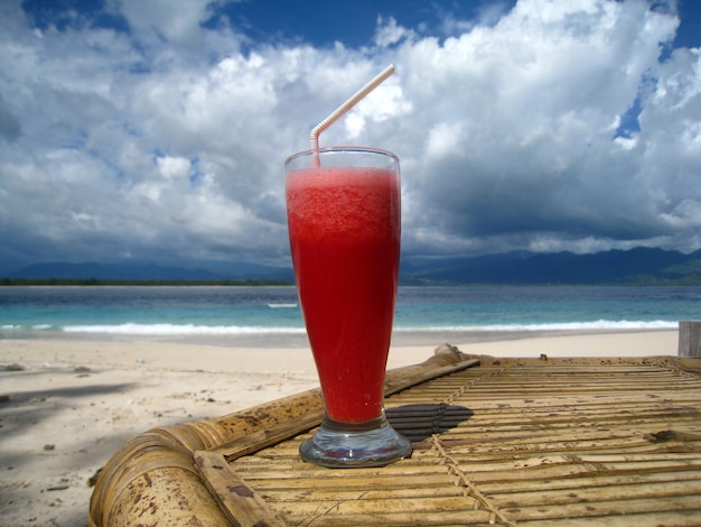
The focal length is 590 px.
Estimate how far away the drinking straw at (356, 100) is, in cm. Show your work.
Endpoints: (310, 146), (392, 64)
Physical size ≈ 8.4 cm
Size in the image = √((392 - 310)² + (146 - 64)²) = 116 px
Depth = focal length · physical size / size in the image = 590 · 8.4 / 116 = 42.7 cm
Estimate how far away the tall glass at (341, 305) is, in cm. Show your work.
Endpoints: (340, 146), (355, 467)
Physical size ≈ 22.2 cm
Size in the image = √((355 - 340)² + (467 - 146)²) = 321 px
Depth = focal length · physical size / size in the image = 590 · 22.2 / 321 = 40.8 cm
